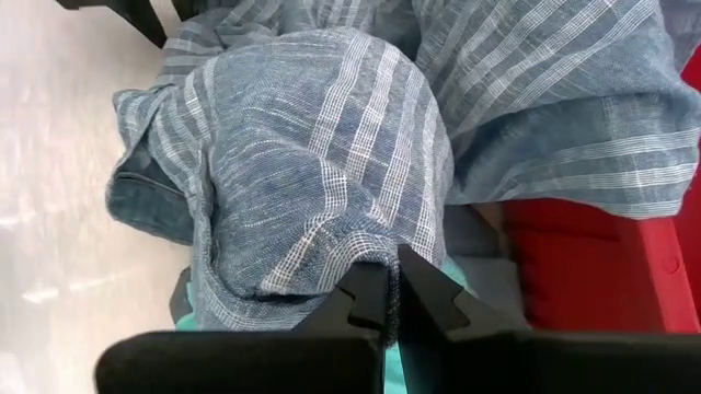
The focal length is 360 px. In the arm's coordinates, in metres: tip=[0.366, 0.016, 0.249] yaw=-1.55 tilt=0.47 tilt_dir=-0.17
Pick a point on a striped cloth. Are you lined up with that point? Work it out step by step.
Striped cloth: at (372, 257)
Going straight down, the gripper lands at: (339, 243)
Gap right in the picture ~ -0.007 m, after correcting for the viewing angle (in raw pixels, the point is right of the landing spot)
Gap up in the picture ~ 0.001 m
Picture right, in the arm's axes = (cos(yaw), sin(yaw)) = (cos(-1.55), sin(-1.55)) = (0.021, -1.000)
Picture up, in the arm's axes = (-sin(yaw), cos(yaw)) = (1.000, 0.021)
Move = gap right * picture right + gap up * picture up = -0.007 * (0.021, -1.000) + 0.001 * (1.000, 0.021) = (0.001, 0.007) m
Goal = tip + move = (0.366, 0.016) + (0.001, 0.007) = (0.367, 0.023) m
Length of the move = sqrt(0.001**2 + 0.007**2) = 0.007 m
Lined up (within 0.02 m)? 0.007 < 0.02, so yes
